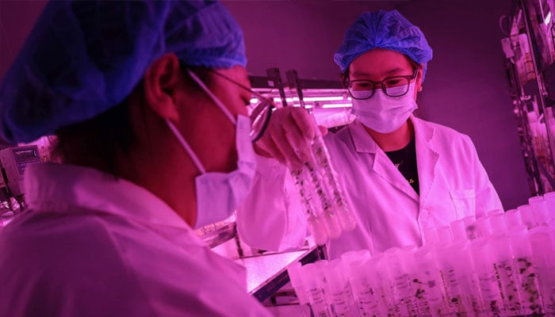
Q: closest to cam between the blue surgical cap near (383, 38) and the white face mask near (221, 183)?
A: The white face mask
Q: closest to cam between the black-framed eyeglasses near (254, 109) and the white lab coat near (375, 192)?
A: The black-framed eyeglasses
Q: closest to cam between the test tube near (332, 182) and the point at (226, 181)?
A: The point at (226, 181)
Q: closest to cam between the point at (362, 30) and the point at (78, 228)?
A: The point at (78, 228)
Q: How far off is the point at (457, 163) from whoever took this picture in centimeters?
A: Around 141.3 cm
